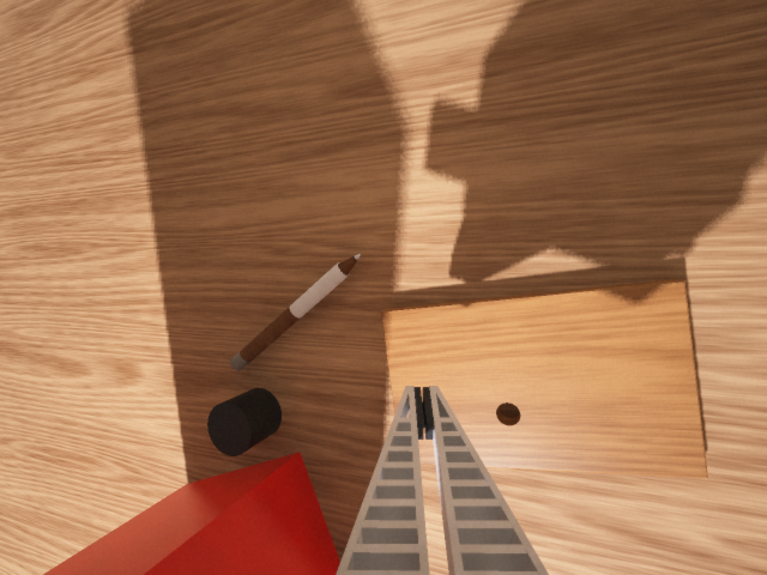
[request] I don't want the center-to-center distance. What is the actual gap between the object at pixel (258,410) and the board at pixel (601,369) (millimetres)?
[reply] 64
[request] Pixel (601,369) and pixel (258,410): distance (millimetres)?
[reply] 147
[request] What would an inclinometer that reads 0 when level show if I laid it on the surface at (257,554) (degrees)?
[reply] 90
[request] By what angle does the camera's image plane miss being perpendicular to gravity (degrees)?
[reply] 22
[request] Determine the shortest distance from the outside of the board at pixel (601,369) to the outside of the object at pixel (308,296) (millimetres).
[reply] 23
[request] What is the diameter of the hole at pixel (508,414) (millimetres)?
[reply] 9
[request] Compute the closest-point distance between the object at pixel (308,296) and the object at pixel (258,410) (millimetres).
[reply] 11
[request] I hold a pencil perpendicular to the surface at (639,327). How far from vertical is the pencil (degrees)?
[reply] 0
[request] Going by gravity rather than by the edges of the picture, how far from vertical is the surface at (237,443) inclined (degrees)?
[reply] 90
